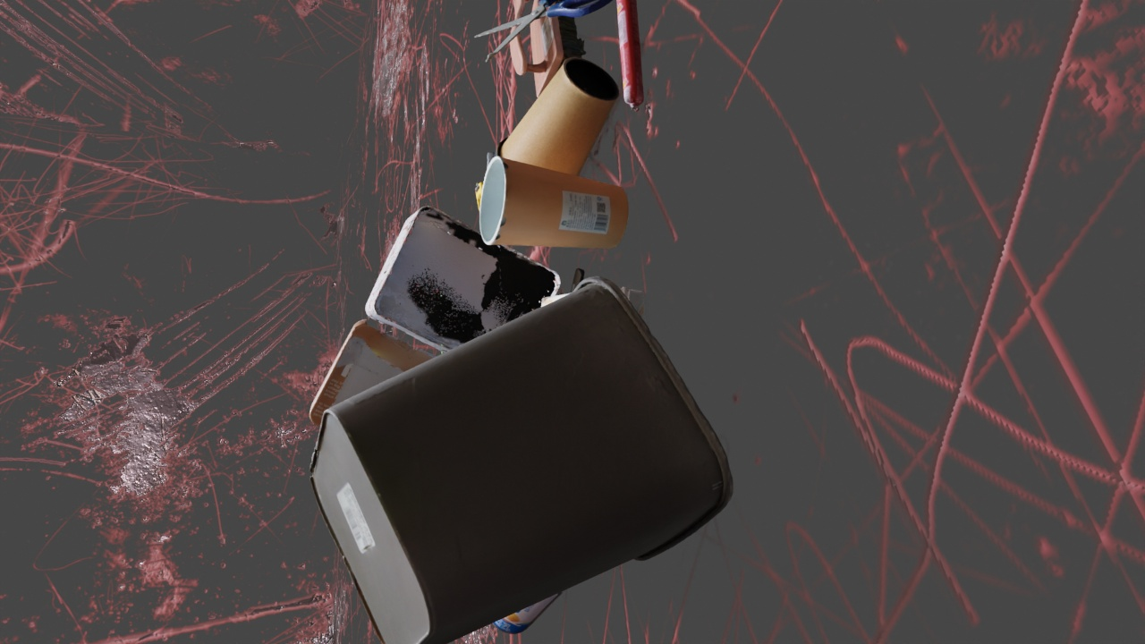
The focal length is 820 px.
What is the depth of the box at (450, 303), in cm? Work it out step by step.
Edge pixels: (309, 409), (559, 276)
Actual size ~ 30.7 cm
Size in pixels = sqrt((559 - 309)**2 + (409 - 276)**2) = 283 px
Depth = focal length * actual size / size in pixels = 820 * 30.7 / 283 = 89.0 cm
